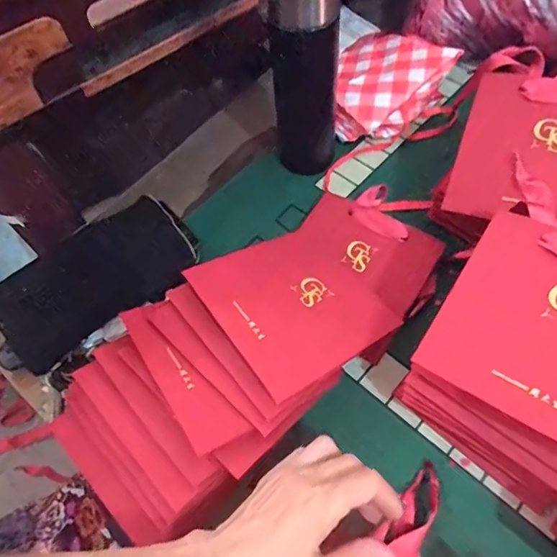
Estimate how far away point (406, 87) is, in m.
0.54
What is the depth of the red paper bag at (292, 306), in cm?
40.6
